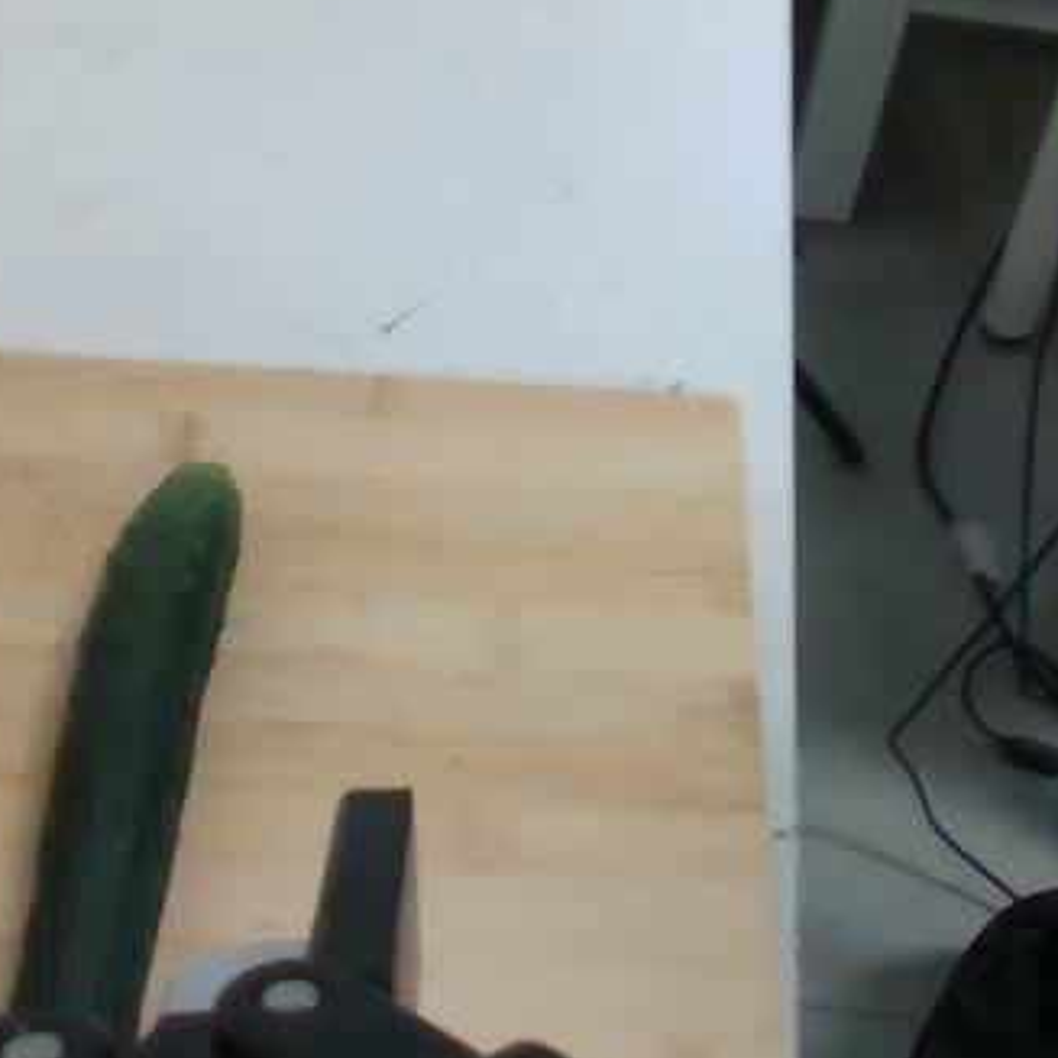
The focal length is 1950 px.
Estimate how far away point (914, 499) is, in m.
1.519
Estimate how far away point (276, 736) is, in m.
0.595
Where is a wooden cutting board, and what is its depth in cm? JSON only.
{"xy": [490, 684], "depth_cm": 61.3}
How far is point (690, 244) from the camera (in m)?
0.757
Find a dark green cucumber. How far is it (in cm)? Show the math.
Pixel: (137, 752)
Opposite edges: (62, 726), (192, 754)
Apparent size = sqrt((192 - 62)^2 + (754 - 726)^2) = 133 px
Real size: about 3.7 cm
Distance from the camera = focal length * real size / apparent size = 1950 * 3.7 / 133 = 54.2 cm
